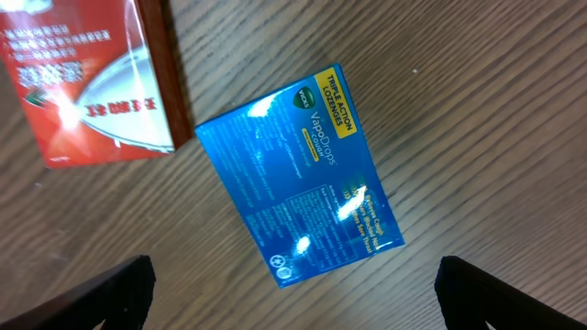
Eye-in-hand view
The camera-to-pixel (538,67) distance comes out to 17 centimeters.
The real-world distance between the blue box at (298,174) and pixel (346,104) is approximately 4 centimeters.
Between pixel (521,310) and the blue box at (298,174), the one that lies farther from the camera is the blue box at (298,174).
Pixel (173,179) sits 19 centimeters from the camera.
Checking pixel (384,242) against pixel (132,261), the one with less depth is pixel (132,261).
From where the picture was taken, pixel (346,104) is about 15 centimeters away.
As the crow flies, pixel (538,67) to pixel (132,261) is 22 centimeters.
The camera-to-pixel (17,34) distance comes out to 14 centimeters.
